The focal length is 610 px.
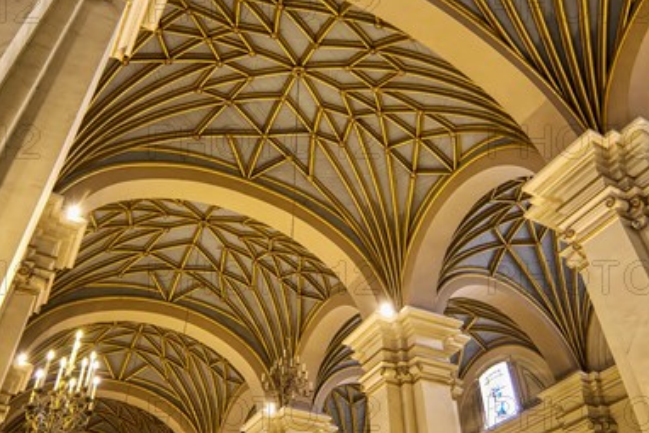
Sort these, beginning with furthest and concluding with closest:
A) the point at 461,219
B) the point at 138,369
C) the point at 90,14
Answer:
the point at 138,369 > the point at 461,219 > the point at 90,14

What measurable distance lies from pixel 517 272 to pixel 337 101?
5.73m

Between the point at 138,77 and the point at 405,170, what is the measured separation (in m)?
4.83

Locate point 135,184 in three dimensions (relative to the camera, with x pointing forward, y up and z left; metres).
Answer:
(10.36, 0.56, 3.26)

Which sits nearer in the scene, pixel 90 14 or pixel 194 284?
pixel 90 14

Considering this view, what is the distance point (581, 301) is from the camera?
1324 centimetres

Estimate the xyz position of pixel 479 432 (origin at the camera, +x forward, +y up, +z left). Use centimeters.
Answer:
(1648, -571, -412)

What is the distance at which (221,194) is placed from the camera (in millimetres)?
11196

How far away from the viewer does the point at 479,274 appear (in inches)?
497

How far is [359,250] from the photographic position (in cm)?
1126

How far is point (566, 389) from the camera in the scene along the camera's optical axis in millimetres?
13262

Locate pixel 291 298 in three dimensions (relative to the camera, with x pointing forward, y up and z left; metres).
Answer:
(13.97, -1.85, 0.76)

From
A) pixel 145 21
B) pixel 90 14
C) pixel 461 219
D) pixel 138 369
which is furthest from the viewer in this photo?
pixel 138 369

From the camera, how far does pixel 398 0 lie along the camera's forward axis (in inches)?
307

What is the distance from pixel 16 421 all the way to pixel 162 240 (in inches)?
466

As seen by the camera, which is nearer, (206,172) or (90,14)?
(90,14)

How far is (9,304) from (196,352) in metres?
9.22

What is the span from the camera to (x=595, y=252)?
672cm

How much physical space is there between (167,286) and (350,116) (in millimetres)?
6618

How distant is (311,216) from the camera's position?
11.4 meters

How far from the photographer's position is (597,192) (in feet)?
22.2

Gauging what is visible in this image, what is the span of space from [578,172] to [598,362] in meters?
7.74

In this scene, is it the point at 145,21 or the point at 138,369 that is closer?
the point at 145,21
